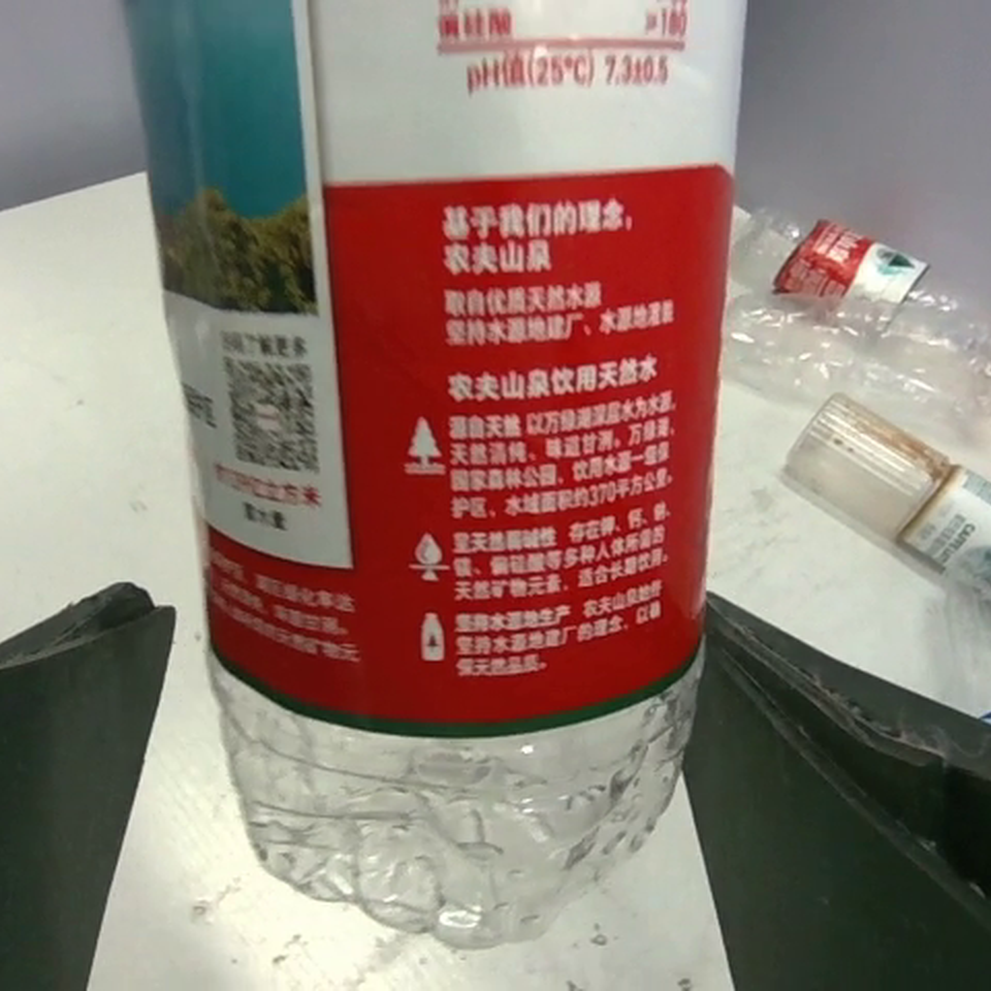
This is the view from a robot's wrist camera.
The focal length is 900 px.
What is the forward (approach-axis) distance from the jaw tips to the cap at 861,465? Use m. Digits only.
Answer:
0.260
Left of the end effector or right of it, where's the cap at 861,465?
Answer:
right
